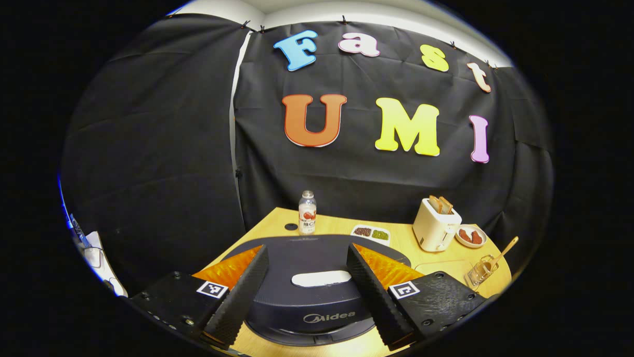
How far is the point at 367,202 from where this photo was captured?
76.5 centimetres

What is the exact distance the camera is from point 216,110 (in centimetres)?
65.6

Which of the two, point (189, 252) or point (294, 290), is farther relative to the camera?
point (189, 252)

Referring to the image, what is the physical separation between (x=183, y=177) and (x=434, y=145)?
1.202 metres

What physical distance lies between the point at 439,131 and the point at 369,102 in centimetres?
38.2

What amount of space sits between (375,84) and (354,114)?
20.9 cm

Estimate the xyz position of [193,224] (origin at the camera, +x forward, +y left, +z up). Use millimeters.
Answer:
(662, 648, -269)

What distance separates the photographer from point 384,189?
2.416 feet

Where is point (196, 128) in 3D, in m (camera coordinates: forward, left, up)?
(0.600, 0.564, 0.268)

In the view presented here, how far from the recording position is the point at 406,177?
2.307ft

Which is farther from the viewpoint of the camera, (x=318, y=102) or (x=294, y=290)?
(x=318, y=102)

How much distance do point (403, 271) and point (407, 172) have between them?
718 millimetres

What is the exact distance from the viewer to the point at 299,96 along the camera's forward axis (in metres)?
0.706

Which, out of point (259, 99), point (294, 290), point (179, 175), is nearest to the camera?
point (294, 290)

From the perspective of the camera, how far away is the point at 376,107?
662mm

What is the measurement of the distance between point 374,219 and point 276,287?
76.1 cm

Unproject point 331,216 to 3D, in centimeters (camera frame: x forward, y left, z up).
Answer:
(81.6, -7.4, -21.6)

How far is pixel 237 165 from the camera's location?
0.833 m

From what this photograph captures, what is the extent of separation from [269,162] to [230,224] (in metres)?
0.499

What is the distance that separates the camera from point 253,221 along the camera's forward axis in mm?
940

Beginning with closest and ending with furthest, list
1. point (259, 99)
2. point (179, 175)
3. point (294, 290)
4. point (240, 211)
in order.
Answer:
point (294, 290)
point (179, 175)
point (259, 99)
point (240, 211)

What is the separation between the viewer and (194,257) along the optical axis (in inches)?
25.87

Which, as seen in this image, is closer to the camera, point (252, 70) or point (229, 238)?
point (252, 70)
